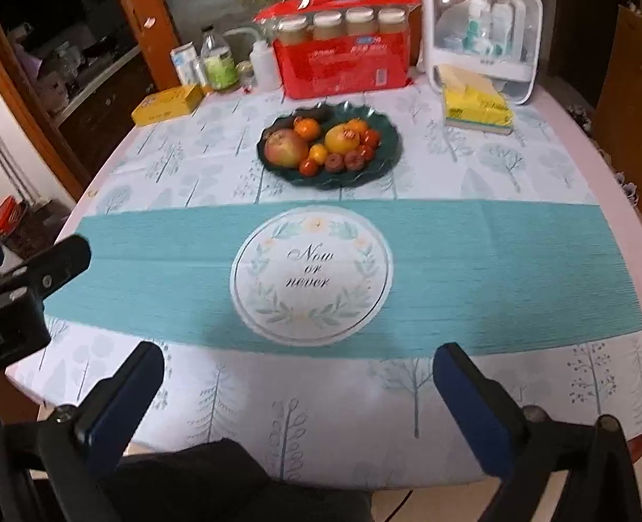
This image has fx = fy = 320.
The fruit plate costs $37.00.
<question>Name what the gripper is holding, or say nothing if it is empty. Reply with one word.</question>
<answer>Nothing</answer>
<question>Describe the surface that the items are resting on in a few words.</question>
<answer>A table with a tree-patterned cloth</answer>
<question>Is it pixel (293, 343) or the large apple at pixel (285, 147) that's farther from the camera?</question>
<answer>large apple at pixel (285, 147)</answer>
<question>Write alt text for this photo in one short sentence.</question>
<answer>Black robot grippers face a table set with a plate of fruit, a teal runner and a round placemat.</answer>
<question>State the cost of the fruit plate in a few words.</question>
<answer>$37.00</answer>
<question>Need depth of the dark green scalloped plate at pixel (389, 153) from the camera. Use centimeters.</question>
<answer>48.3</answer>
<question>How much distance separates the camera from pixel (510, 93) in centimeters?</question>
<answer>56.9</answer>
